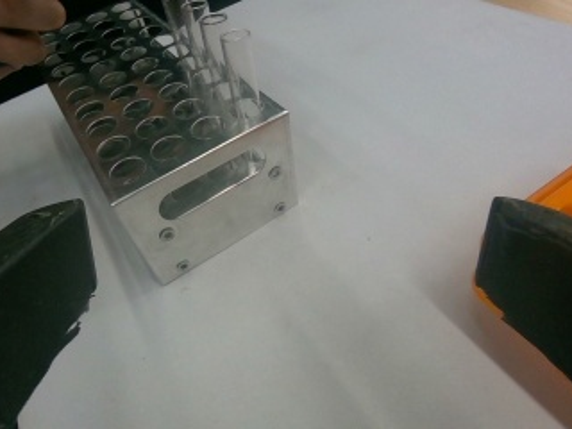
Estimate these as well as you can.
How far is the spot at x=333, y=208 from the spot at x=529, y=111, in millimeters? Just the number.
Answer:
164
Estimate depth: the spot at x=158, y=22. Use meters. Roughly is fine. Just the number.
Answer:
0.29
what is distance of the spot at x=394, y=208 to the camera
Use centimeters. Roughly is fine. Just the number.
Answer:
25
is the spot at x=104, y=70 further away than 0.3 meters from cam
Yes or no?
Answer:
no
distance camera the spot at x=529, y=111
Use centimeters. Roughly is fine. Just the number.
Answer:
29
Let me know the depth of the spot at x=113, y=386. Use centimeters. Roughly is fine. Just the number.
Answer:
19
